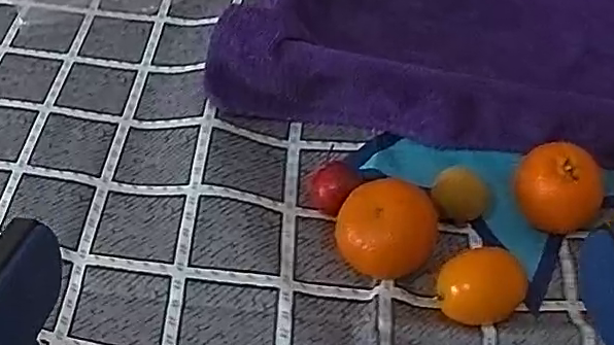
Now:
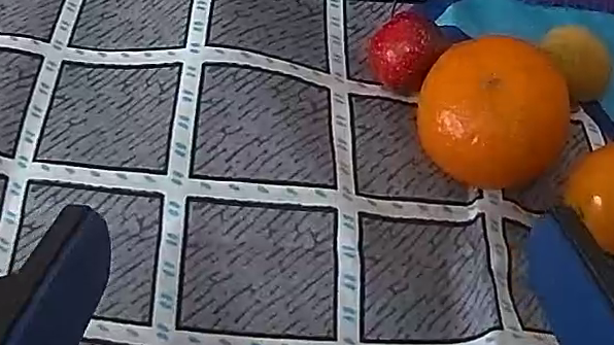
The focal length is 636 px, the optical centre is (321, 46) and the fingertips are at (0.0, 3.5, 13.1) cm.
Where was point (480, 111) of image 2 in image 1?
[369, 229]
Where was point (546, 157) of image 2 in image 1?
[420, 259]
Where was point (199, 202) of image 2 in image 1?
[193, 281]
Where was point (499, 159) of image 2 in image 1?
[384, 260]
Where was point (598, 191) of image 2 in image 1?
[456, 283]
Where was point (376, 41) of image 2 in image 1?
[313, 182]
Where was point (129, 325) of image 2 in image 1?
out of view
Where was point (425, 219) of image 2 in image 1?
[339, 297]
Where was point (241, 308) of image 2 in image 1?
out of view
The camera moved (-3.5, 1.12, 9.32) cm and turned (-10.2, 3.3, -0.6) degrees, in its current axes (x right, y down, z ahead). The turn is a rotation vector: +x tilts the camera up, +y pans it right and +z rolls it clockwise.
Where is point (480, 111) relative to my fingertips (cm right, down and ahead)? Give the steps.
Same point in image 1: (369, 229)
Lens distortion: small
Corrected for the turn = (369, 229) rotated by (10.2, -3.3, 0.6) degrees = (330, 111)
Disparity in x = 330 - 480 = -150 px
Pixels from centre = 330 - 321 = 9 px
Depth = (focal length * move right - pixels from centre * move ahead) / disparity = (636 * (-3.5) - 9 * 9.32) / (-150) = (-2226 - 83.88) / (-150) = -2309.88 / (-150) = 15.4 cm
Right of the camera = (x - centre x) * depth / focal length = (480 - 321) * 15.4 / 636 = 3.8 cm
Down from the camera = (y - centre y) * depth / focal length = (111 - 46) * 15.4 / 636 = 1.6 cm
From the fingertips = (right, down, depth) - fingertips = (3.8, 1.6, 15.4) - (0.0, 3.5, 13.1) = (3.8, -1.9, 2.3) cm
Between the fingers? no
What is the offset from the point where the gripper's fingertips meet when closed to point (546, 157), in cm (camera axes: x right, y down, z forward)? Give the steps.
Same point in image 1: (420, 259)
Lens distortion: large, but it mostly cancels out here
Corrected for the turn = (420, 259) rotated by (10.2, -3.3, 0.6) degrees = (378, 139)
Disparity in x = 378 - 546 = -168 px
Pixels from centre = 378 - 321 = 57 px
Depth = (focal length * move right - pixels from centre * move ahead) / disparity = (636 * (-3.5) - 57 * 9.32) / (-168) = (-2226 - 531.24) / (-168) = -2757.24 / (-168) = 16.4 cm
Right of the camera: about 6.1 cm
Down from the camera: about 3.0 cm
From the fingertips = (right, down, depth) - fingertips = (6.1, 3.0, 16.4) - (0.0, 3.5, 13.1) = (6.1, -0.5, 3.3) cm
Between the fingers? no
